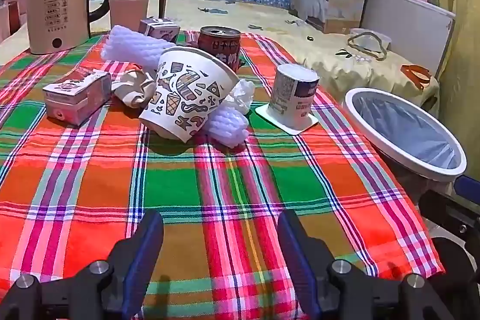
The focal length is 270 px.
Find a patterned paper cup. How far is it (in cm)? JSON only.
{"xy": [193, 80], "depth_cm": 22.7}
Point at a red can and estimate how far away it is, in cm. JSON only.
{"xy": [219, 42], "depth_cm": 27.5}
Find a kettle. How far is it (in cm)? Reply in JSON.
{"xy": [58, 16], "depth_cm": 39.3}
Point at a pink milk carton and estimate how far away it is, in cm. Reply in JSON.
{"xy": [82, 90], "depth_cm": 24.2}
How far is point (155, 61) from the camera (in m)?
0.263
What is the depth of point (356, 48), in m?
1.080
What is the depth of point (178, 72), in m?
0.227
